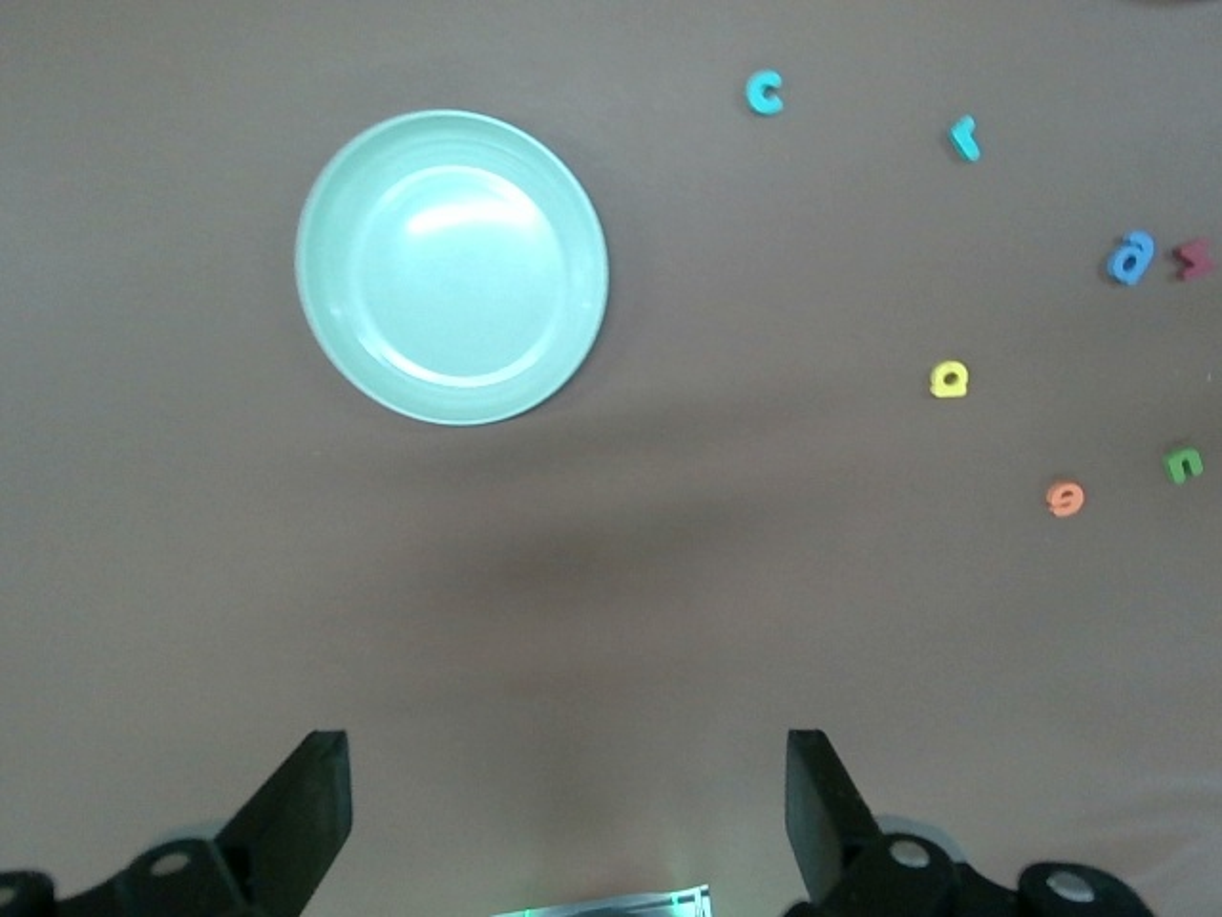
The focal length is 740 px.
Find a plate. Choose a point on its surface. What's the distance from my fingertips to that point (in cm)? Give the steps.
Where the fingertips would meet: pixel (570, 746), depth ≈ 16.4 cm
Plate: pixel (451, 247), depth ≈ 48.8 cm
Forward = object depth − fingertip depth = 48.8 − 16.4 = 32.4 cm
Right of the fingertips ≈ -9.9 cm
Down from the fingertips ≈ -20.7 cm
Distance = √(forward² + right² + down²) = √(32.4² + (-9.9)² + (-20.7)²) = 39.7 cm
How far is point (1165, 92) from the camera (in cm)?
49.7
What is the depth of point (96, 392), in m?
0.503
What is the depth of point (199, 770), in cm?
58.1
